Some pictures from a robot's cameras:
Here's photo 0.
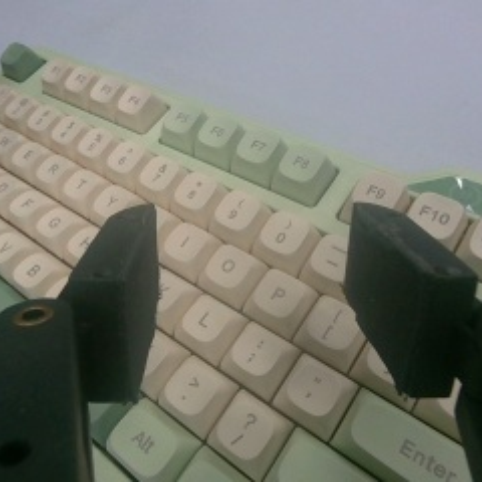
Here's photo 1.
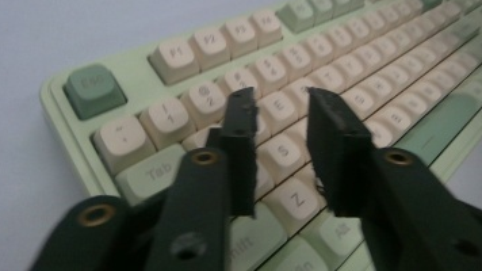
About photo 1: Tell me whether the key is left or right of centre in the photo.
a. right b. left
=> b
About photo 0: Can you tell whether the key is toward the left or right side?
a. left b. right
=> b
